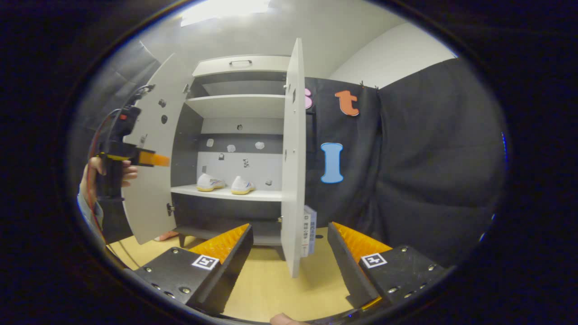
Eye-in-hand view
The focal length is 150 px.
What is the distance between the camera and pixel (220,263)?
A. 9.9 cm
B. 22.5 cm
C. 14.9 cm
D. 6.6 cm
D

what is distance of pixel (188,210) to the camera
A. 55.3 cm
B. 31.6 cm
A

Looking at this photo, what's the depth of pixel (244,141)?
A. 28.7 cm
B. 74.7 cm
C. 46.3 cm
B

